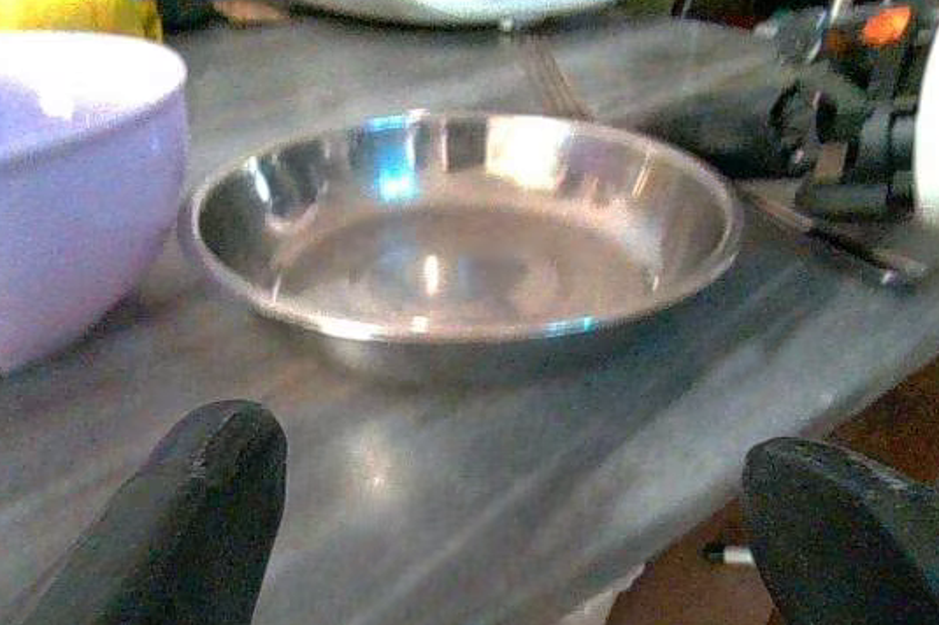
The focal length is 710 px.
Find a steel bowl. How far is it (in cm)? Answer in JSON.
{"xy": [469, 243], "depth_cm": 23.6}
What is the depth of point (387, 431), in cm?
16.7
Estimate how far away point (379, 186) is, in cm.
24.7
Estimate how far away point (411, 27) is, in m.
0.54
